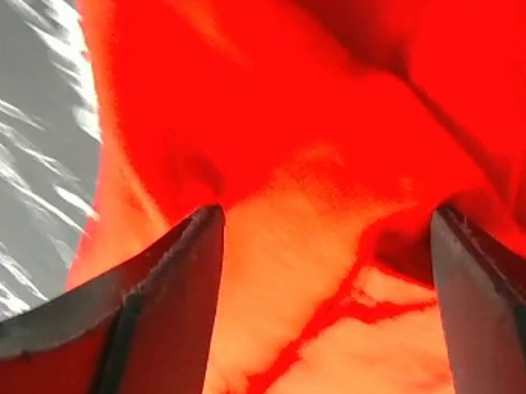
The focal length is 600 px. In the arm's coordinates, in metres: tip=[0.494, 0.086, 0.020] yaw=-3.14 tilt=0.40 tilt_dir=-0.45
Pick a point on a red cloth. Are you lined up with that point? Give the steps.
Red cloth: pixel (351, 32)
Spot straight below the gripper: (325, 216)
Offset right in the image ≈ 0.006 m
Offset up in the image ≈ 0.052 m
Image right, in the arm's axes = (cos(yaw), sin(yaw)) = (cos(-3.14), sin(-3.14)) = (-1.000, -0.002)
Image up, in the arm's axes = (-sin(yaw), cos(yaw)) = (0.002, -1.000)
Move = offset right × image right + offset up × image up = 0.006 × (-1.000, -0.002) + 0.052 × (0.002, -1.000) = (-0.006, -0.052) m
New position = tip + move = (0.494, 0.086) + (-0.006, -0.052) = (0.488, 0.034) m
Length of the move = √((-0.006)² + (-0.052)²) = 0.052 m
Lined up (within 0.02 m)? 0.052 ≥ 0.02, so no
